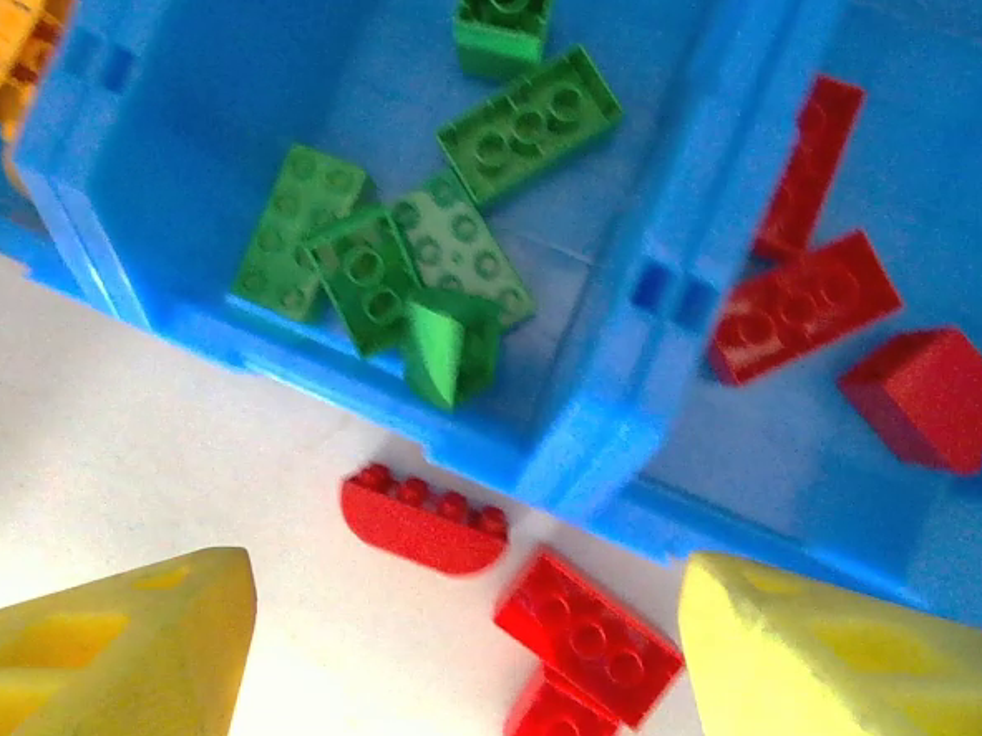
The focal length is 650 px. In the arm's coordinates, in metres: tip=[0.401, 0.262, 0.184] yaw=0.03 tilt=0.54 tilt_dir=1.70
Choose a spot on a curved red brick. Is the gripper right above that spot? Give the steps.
Curved red brick: at (422, 521)
Going straight down, the gripper lands at: (488, 480)
Gap right in the image ≈ -0.024 m
Gap up in the image ≈ -0.018 m
Image right, in the arm's axes = (cos(yaw), sin(yaw)) = (cos(0.03), sin(0.03)) = (1.000, 0.030)
Image up, in the arm's axes = (-sin(yaw), cos(yaw)) = (-0.030, 1.000)
Move = gap right × image right + gap up × image up = -0.024 × (1.000, 0.030) + (-0.018) × (-0.030, 1.000) = (-0.023, -0.019) m
New position = tip + move = (0.401, 0.262) + (-0.023, -0.019) = (0.378, 0.243) m
Length of the move = √((-0.023)² + (-0.019)²) = 0.030 m
Lined up (within 0.02 m)? 0.030 ≥ 0.02, so no
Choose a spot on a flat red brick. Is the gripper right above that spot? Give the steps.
Flat red brick: at (588, 639)
Going straight down, the gripper lands at: (488, 480)
Gap right in the image ≈ 0.035 m
Gap up in the image ≈ -0.061 m
Image right, in the arm's axes = (cos(yaw), sin(yaw)) = (cos(0.03), sin(0.03)) = (1.000, 0.030)
Image up, in the arm's axes = (-sin(yaw), cos(yaw)) = (-0.030, 1.000)
Move = gap right × image right + gap up × image up = 0.035 × (1.000, 0.030) + (-0.061) × (-0.030, 1.000) = (0.037, -0.060) m
New position = tip + move = (0.401, 0.262) + (0.037, -0.060) = (0.438, 0.202) m
Length of the move = √(0.037² + (-0.060)²) = 0.070 m
Lined up (within 0.02 m)? 0.070 ≥ 0.02, so no
